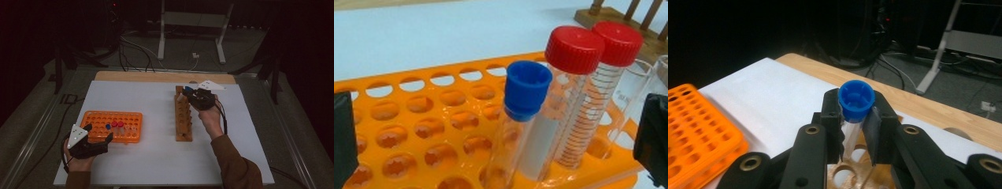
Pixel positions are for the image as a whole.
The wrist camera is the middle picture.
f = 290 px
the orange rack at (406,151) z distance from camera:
15.1 cm
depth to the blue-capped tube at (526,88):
9.8 cm
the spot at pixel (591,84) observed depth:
13.0 cm
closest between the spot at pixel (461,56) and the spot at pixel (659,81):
The spot at pixel (659,81)
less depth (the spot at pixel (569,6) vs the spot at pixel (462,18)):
The spot at pixel (462,18)
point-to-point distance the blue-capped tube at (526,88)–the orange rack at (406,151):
8.6 cm
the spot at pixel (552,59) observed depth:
11.0 cm
